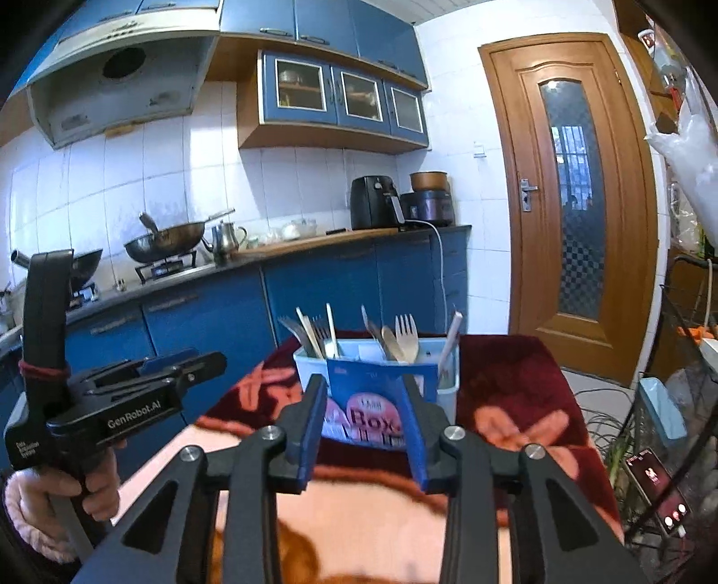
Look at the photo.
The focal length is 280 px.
- the spot at pixel x=585, y=353 depth estimate: 112 cm
- farther from lens, the wooden fork at pixel x=407, y=337 or the blue printed box at pixel x=382, y=395: The wooden fork
- depth reading for the light blue utensil caddy at pixel x=308, y=362: 31 cm
- depth reading for the spot at pixel x=297, y=504: 23 cm
- z offset the spot at pixel x=151, y=305 from the spot at pixel x=341, y=490: 34 cm
